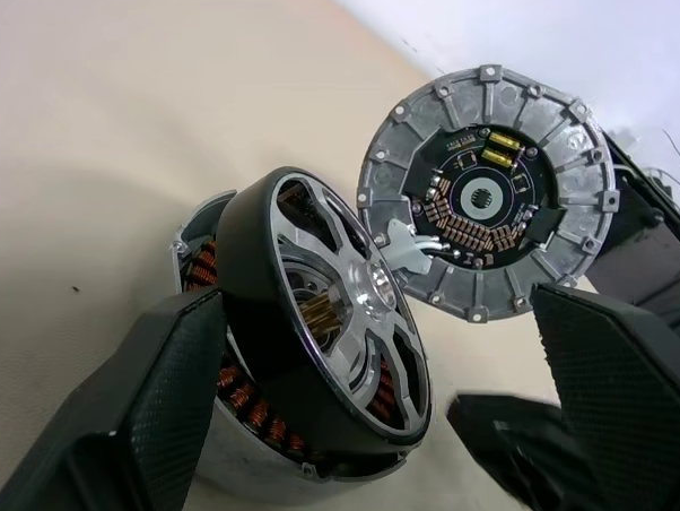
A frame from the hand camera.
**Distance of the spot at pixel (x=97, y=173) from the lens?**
14.3 cm

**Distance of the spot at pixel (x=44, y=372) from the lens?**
10.3 cm

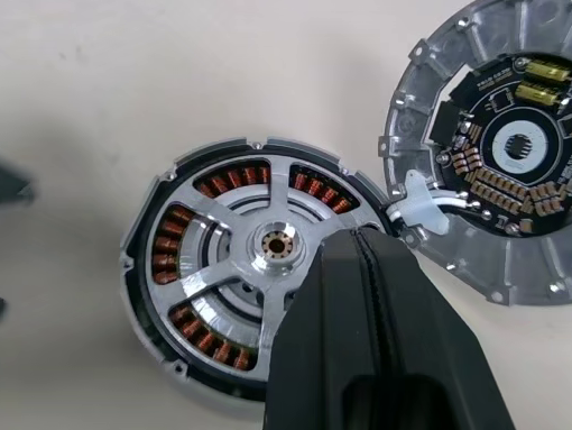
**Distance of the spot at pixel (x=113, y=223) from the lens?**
17.0 cm

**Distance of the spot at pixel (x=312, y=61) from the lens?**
23.1 cm

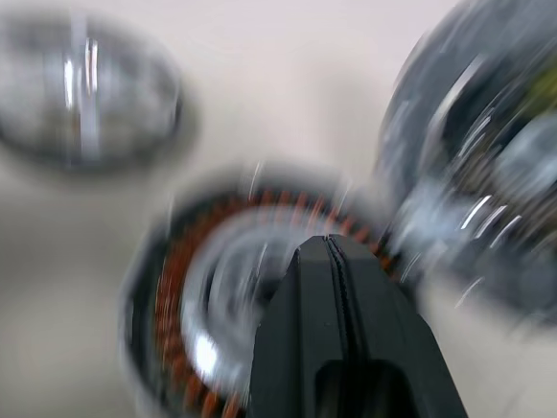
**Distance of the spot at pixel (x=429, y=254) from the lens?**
12.2 cm

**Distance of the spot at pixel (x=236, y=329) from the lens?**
12.0 cm

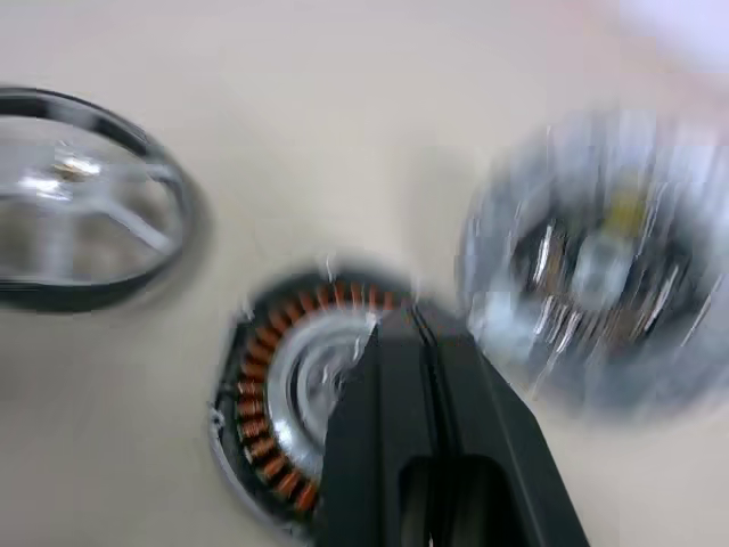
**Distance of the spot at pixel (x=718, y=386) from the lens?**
12.1 cm

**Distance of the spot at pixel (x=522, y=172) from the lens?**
14.6 cm

